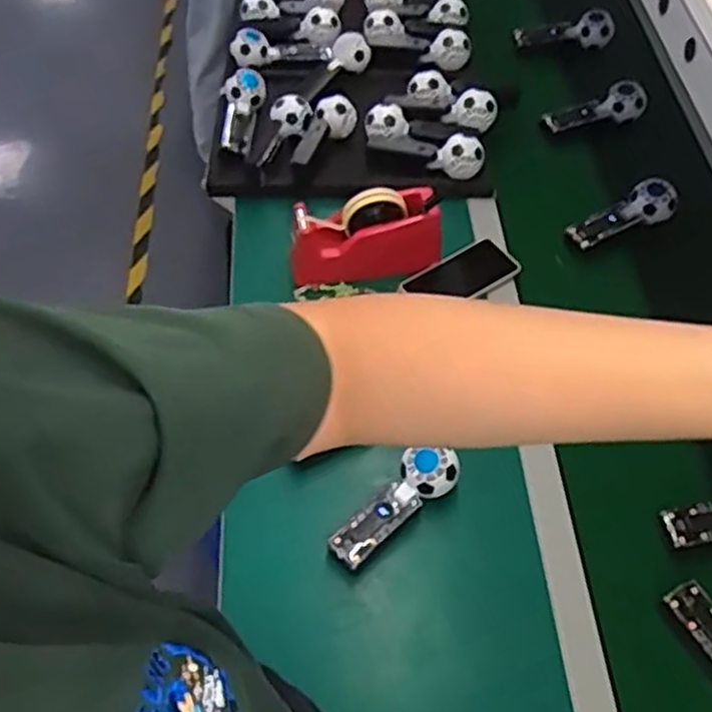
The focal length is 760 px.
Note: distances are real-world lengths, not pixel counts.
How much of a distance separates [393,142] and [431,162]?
0.225 feet

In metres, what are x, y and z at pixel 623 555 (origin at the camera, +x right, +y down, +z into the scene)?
(0.294, 0.219, 0.827)

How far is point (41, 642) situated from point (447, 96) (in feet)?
3.752

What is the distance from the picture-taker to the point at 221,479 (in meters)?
0.275

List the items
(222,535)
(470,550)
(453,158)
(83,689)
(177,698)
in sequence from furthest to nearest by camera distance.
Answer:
(453,158)
(470,550)
(222,535)
(177,698)
(83,689)

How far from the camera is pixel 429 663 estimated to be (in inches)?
30.61

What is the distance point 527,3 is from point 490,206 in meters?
0.594

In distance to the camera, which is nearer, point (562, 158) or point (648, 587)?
point (648, 587)

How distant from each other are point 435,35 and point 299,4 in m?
0.267

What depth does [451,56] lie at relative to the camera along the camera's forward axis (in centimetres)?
131.0

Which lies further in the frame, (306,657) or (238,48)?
(238,48)

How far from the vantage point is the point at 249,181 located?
115.1 cm

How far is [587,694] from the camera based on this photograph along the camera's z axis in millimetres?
766

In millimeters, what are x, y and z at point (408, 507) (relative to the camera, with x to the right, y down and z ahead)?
(57, 167, 831)

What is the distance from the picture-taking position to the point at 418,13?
138.7 centimetres

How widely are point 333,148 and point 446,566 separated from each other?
66.8 centimetres

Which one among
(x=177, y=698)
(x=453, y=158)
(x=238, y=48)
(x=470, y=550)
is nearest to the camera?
(x=177, y=698)

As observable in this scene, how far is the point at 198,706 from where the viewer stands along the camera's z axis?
0.917ft

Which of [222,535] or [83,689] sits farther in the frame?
[222,535]

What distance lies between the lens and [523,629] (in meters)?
0.797

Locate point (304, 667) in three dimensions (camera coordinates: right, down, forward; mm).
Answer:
(-51, 311, 750)

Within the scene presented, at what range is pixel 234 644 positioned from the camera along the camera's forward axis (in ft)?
1.206

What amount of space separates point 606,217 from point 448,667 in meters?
0.667
